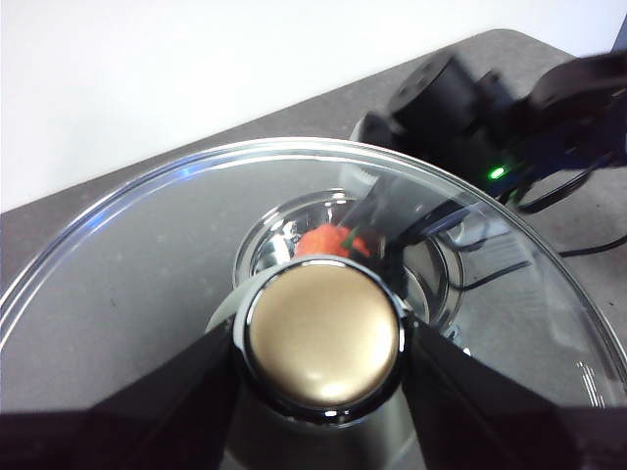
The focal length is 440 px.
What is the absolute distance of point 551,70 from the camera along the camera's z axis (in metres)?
0.307

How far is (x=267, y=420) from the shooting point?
11.5 centimetres

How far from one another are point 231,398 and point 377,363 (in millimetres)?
43

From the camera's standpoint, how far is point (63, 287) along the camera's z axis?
0.580ft

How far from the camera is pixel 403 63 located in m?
1.043

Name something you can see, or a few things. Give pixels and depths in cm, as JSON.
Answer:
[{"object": "lid", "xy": [295, 295], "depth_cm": 11.2}]

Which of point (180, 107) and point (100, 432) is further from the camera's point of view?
point (180, 107)

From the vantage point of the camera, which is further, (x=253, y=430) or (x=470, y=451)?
(x=253, y=430)

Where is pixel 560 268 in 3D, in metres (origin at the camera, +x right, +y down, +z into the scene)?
(0.098, 0.014, 0.183)

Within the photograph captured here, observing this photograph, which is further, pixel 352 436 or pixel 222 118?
pixel 222 118

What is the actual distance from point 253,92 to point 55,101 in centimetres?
33.3

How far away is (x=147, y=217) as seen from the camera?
0.611 ft

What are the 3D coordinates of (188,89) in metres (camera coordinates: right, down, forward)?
(-0.230, -0.254, 0.777)

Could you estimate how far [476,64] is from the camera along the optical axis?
1.032 m

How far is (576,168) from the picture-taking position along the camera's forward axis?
0.309 meters

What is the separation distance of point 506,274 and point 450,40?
40.09 inches

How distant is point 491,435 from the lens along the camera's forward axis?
0.079m
